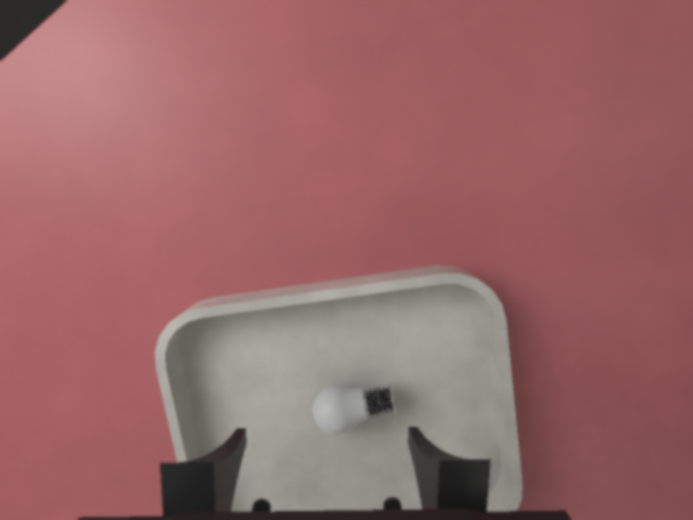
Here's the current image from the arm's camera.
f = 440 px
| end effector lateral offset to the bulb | Right 12 mm |
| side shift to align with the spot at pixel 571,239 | Right 142 mm |
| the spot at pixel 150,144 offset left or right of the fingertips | Left 101 mm |
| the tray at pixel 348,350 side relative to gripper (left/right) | Right |
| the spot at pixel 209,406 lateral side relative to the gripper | Left |
